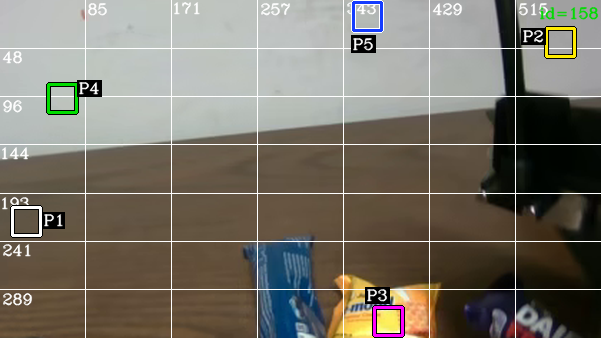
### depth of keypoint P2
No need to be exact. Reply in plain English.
Roughly 60 cm.

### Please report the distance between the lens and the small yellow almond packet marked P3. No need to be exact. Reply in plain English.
Looks like 28 cm.

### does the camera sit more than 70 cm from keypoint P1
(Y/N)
N

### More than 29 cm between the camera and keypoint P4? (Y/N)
Y

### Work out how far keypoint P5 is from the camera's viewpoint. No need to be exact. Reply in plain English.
Looks like 57 cm.

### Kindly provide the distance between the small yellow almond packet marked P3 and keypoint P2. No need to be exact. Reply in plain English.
Just about 48 cm.

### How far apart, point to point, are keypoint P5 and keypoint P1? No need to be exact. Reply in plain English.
Straight line: 44 cm.

